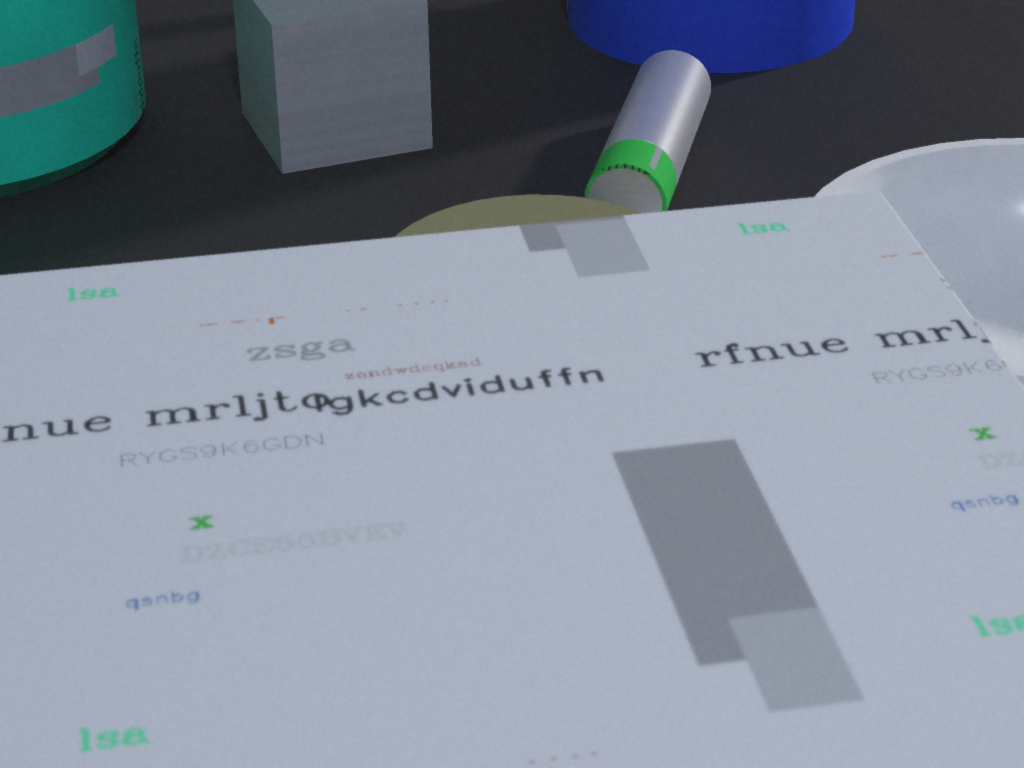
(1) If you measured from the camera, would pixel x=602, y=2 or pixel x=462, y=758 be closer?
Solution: Pixel x=462, y=758
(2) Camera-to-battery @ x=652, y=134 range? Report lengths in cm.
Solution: 50 cm
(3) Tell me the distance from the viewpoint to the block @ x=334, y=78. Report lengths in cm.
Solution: 52 cm
